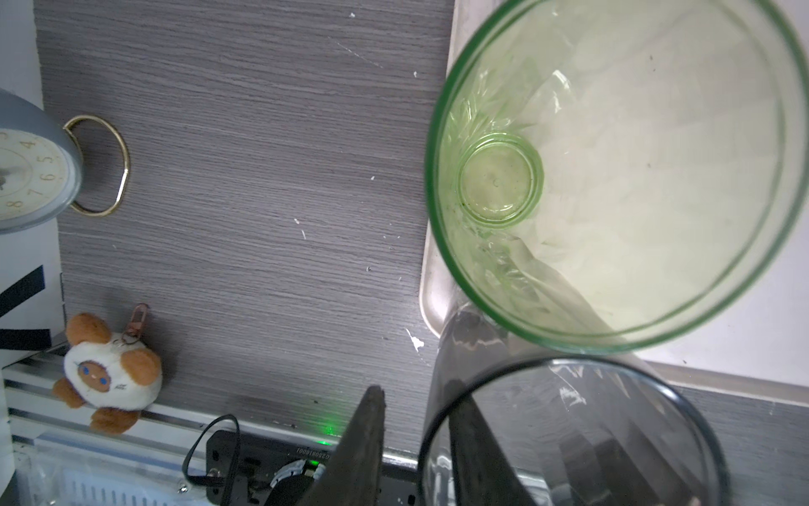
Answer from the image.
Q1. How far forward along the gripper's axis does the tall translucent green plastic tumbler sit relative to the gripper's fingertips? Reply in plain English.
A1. Around 12.1cm to go.

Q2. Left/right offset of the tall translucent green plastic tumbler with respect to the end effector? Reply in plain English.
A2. Around 13.0cm right.

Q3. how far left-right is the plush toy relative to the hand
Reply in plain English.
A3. It comes to 23.3cm left.

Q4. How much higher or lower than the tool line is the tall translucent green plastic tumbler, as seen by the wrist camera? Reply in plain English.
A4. Shift 5.1cm up to line up.

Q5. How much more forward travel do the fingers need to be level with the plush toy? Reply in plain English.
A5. 9.1cm from the fingertips.

